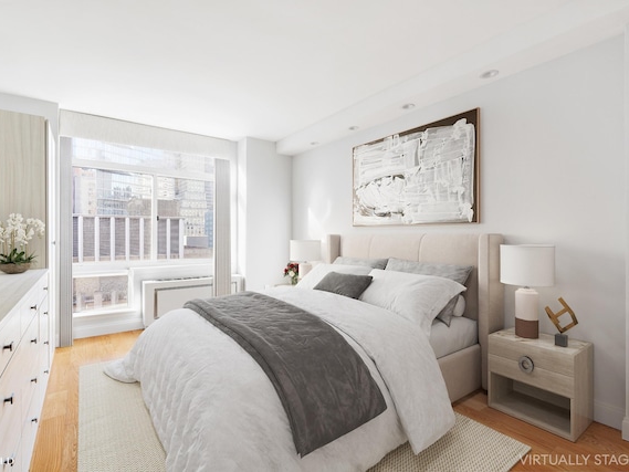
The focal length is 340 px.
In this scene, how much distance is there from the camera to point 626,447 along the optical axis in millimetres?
2001

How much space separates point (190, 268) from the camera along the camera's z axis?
472cm

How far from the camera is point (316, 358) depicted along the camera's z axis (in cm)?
171

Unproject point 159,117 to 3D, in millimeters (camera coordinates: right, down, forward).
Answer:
(-1829, -1396, 3920)

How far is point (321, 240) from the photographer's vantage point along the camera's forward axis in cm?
449

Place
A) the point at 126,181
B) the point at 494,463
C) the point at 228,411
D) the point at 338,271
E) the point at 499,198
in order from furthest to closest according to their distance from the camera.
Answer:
the point at 126,181 → the point at 338,271 → the point at 499,198 → the point at 494,463 → the point at 228,411

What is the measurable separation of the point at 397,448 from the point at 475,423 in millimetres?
632

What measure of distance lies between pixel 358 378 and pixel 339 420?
23 cm

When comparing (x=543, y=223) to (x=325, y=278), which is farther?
(x=325, y=278)

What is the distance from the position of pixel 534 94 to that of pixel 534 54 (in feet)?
0.94

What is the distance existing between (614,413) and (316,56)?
319 centimetres

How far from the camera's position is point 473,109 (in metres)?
2.89

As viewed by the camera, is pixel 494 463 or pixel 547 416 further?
pixel 547 416

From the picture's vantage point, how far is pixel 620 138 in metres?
2.18

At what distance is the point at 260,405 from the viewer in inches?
57.7

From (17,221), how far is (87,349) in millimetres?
1647

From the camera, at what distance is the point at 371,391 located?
5.61ft

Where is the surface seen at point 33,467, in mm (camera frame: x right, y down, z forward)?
(-1528, 1257, 1785)

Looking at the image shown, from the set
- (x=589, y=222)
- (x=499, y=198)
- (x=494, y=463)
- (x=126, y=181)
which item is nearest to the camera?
(x=494, y=463)

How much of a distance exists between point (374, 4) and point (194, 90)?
1.88 metres

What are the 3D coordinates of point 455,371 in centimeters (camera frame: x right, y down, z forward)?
(102, 98, 247)

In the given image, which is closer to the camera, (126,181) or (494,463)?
(494,463)

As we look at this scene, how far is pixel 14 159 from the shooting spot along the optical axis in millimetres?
2745
